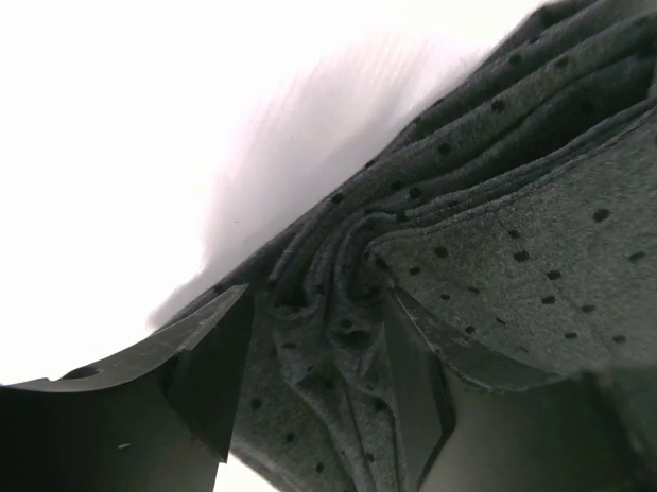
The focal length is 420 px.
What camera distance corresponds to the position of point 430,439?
2.49 inches

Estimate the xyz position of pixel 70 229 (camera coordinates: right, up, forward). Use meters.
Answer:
(-0.103, 0.007, 0.166)

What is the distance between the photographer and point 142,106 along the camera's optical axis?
0.526 feet

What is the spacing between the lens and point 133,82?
0.519 feet

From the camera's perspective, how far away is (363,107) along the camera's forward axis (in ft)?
0.564

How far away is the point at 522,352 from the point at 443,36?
0.136 metres

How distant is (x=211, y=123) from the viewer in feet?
0.543

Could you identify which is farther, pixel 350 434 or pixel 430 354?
pixel 350 434

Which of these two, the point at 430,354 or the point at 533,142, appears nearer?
the point at 430,354

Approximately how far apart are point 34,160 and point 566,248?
0.207 metres

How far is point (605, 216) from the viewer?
0.505ft

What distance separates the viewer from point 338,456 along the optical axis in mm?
185

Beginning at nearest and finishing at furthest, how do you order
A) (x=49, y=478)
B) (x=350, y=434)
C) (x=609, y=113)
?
1. (x=49, y=478)
2. (x=609, y=113)
3. (x=350, y=434)

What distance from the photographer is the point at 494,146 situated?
155 mm

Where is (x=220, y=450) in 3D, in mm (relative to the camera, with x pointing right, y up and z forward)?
(-25, -47, 95)

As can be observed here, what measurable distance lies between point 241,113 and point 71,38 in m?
0.066

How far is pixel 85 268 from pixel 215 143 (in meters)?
0.074

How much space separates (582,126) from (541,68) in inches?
1.03

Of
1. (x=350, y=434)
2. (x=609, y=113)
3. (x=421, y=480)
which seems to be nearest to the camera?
(x=421, y=480)

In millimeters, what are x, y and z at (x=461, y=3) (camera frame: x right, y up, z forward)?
(54, 99, 168)

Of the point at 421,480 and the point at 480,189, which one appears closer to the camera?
the point at 421,480

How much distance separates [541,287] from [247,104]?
0.451 feet

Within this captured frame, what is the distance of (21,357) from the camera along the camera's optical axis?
17.4 cm
